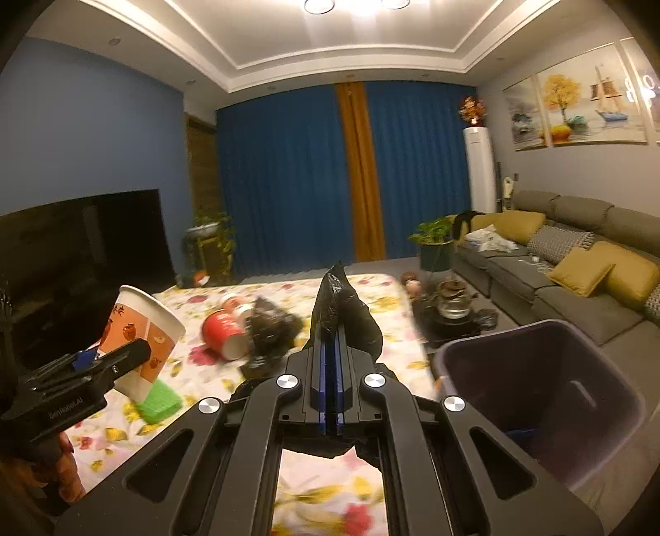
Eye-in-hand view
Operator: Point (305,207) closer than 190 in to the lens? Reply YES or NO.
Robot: YES
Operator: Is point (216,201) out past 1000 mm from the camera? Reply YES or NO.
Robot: YES
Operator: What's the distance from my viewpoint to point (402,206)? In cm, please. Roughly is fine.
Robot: It's 300 cm away.
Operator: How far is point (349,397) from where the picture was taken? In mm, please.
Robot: I'd estimate 72 mm.
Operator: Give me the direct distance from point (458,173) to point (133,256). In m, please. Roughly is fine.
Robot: Around 3.50 m, point to point.
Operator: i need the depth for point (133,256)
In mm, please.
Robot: Looks like 1289 mm.
